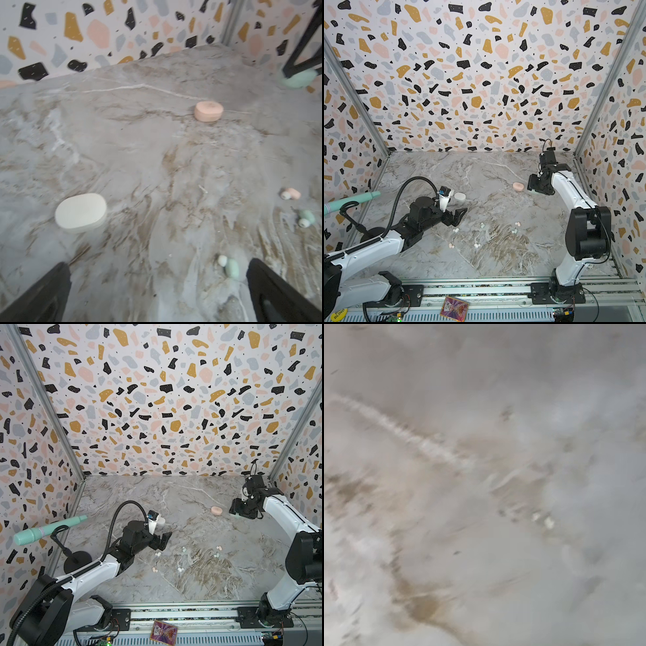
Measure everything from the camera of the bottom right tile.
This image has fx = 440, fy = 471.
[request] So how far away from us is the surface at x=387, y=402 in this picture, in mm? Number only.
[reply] 198
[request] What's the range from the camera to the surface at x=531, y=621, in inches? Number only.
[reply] 8
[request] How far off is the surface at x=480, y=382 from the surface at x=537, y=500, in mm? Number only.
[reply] 53
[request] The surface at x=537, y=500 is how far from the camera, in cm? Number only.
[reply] 21
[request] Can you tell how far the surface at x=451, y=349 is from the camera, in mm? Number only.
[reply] 201
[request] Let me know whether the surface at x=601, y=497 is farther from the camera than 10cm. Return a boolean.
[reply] True
